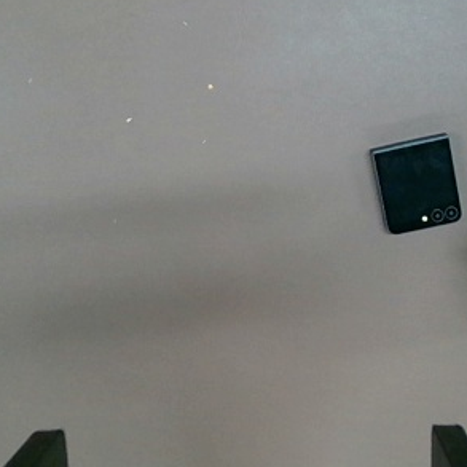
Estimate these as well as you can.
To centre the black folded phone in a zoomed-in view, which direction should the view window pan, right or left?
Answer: right
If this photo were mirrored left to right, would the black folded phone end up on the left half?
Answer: yes
